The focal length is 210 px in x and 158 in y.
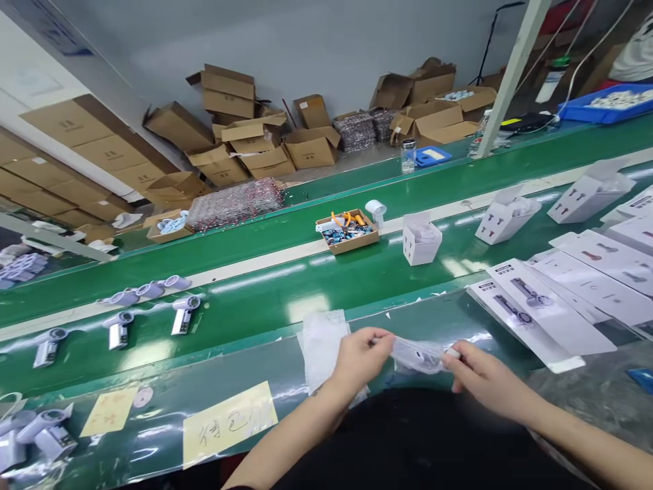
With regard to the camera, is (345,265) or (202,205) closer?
(345,265)

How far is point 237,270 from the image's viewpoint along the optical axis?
890 millimetres

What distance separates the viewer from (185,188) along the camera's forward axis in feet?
7.54

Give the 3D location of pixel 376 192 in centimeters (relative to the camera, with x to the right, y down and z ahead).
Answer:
(28.8, -40.1, 121.5)

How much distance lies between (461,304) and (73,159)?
3643 millimetres

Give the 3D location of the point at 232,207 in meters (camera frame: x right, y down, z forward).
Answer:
(-0.460, -0.248, 1.086)

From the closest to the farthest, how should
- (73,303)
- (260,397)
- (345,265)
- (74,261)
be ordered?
(260,397) → (345,265) → (73,303) → (74,261)

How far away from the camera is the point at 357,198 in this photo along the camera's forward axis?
117.3 centimetres

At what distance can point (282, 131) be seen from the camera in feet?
9.29

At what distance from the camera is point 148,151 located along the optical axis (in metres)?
2.78

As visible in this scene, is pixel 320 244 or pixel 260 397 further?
pixel 320 244

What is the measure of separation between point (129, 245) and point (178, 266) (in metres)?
0.41

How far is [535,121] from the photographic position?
1048mm

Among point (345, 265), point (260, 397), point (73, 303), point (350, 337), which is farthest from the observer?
point (73, 303)

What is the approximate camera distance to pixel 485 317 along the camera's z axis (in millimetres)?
550

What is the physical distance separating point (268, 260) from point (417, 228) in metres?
0.59

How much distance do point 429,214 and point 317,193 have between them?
28.07 inches

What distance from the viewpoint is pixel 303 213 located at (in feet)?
3.78

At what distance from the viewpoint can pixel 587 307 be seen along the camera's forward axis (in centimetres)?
41.6

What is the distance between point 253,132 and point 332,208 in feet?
6.72

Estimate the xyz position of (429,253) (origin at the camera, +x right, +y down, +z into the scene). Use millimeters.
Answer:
(317, 35, 634)

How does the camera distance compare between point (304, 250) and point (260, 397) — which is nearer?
point (260, 397)

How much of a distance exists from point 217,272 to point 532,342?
1003 millimetres
